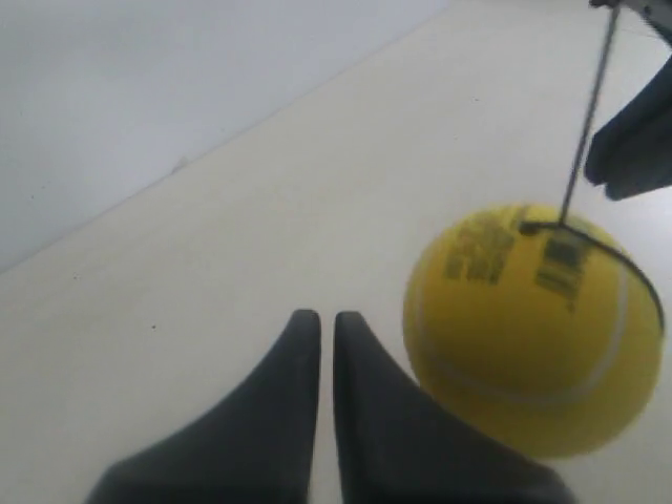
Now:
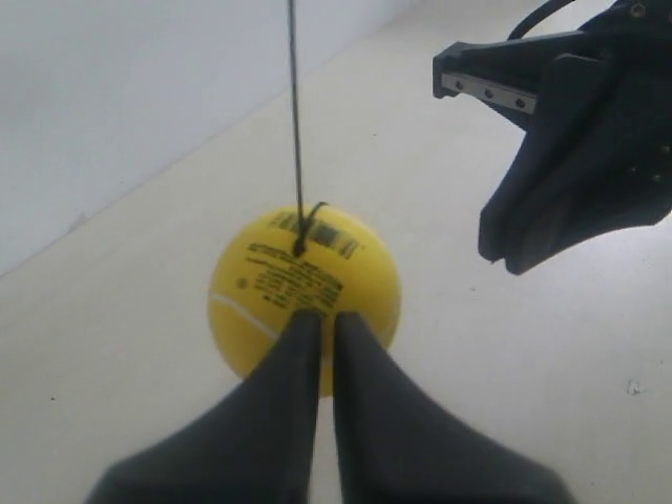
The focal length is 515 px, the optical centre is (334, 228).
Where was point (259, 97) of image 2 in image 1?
[355, 53]
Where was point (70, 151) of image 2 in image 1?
[178, 95]
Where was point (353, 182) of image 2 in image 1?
[448, 146]
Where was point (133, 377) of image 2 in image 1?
[229, 315]
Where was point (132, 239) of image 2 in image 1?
[229, 186]
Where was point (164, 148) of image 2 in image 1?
[261, 99]
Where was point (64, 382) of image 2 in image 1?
[166, 312]
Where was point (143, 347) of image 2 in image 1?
[238, 288]
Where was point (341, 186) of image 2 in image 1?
[436, 149]
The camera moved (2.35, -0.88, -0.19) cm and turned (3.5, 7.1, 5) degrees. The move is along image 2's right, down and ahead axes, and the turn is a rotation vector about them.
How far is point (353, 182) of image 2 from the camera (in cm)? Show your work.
In image 1: (448, 146)
Lens distortion: small
Corrected for the turn = (448, 146) rotated by (-3.5, -7.1, -5) degrees = (376, 173)
Parallax in x = 376 − 353 = 23 px
Pixels from centre = 376 − 334 = 42 px
Depth = (focal length × move right − pixels from centre × move ahead) / parallax = (515 × 2.35 − 42 × (-0.19)) / 23 = (1210.25 − (-7.98)) / 23 = 1218.23 / 23 = 53.0 cm
